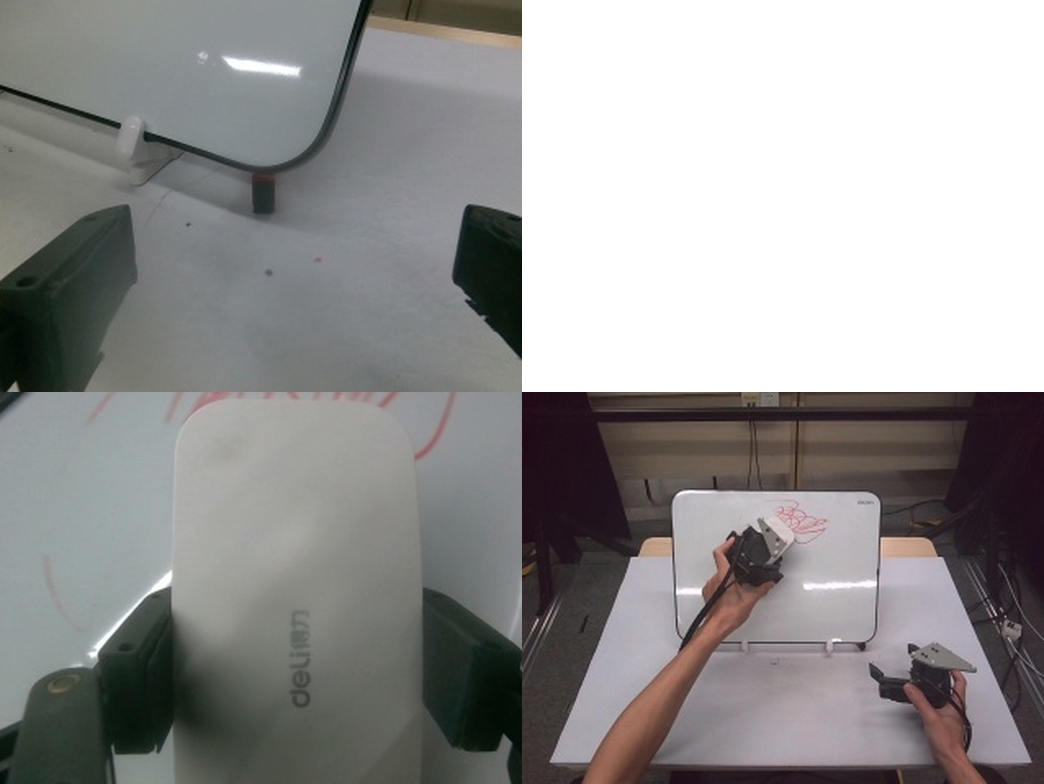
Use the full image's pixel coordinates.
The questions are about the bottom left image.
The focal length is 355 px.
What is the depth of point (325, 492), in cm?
9.0
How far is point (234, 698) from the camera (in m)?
0.09
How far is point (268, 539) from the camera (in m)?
0.09
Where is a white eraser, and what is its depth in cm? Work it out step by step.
Location: (297, 595)
Edges: (172, 591), (421, 591)
Size in pixels = 421 - 172 = 249 px
True size: about 6.3 cm
Depth = focal length * true size / size in pixels = 355 * 6.3 / 249 = 9.0 cm
